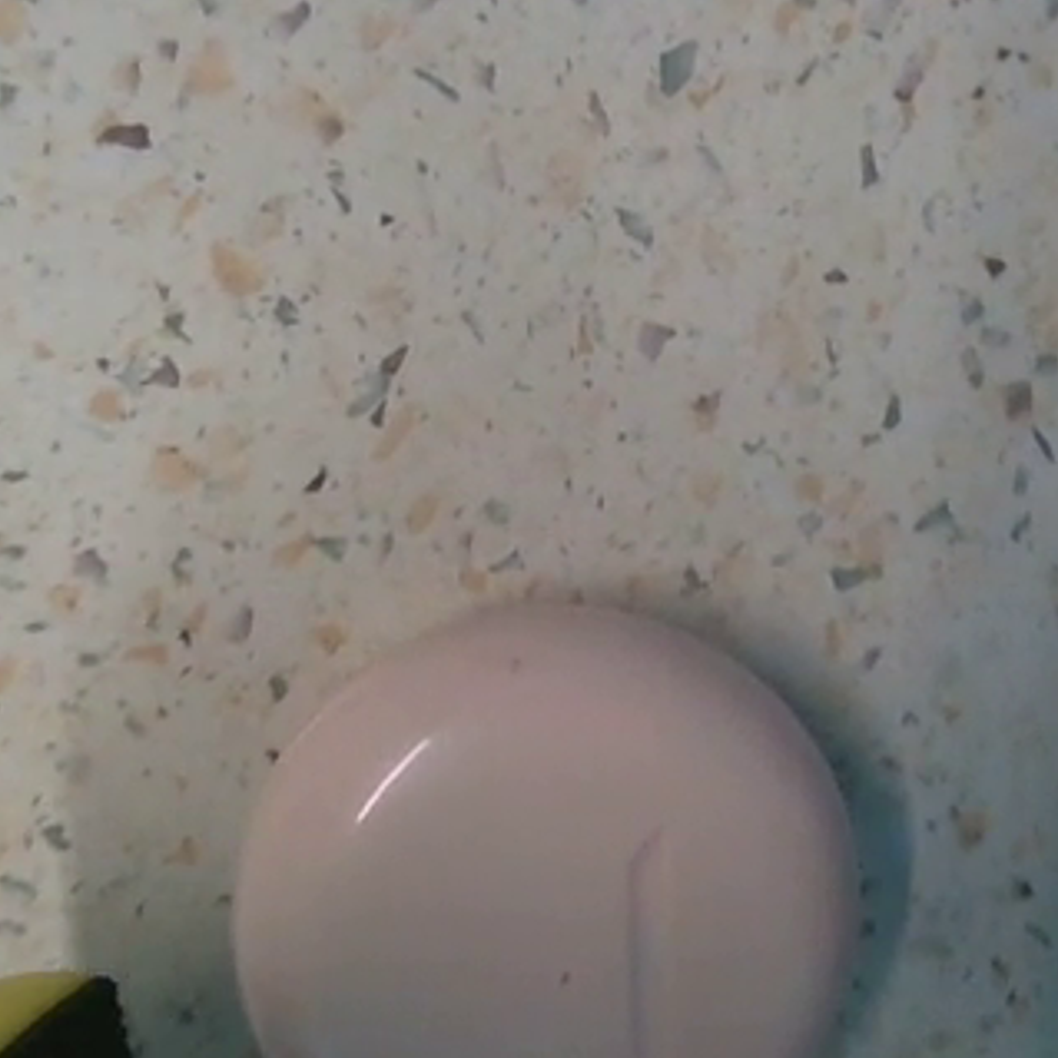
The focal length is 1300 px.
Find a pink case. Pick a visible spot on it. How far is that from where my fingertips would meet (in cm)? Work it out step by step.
Where the fingertips would meet: pixel (684, 1036), depth ≈ 9.3 cm
Pink case: pixel (545, 907), depth ≈ 9.7 cm
Forward = object depth − fingertip depth = 9.7 − 9.3 = 0.4 cm
Right of the fingertips ≈ -1.0 cm
Down from the fingertips ≈ -0.8 cm
Straight-line distance = √(forward² + right² + down²) = √(0.4² + (-1.0)² + (-0.8)²) = 1.3 cm
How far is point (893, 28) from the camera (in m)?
0.105
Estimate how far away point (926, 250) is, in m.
0.109
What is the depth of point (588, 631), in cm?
10.1
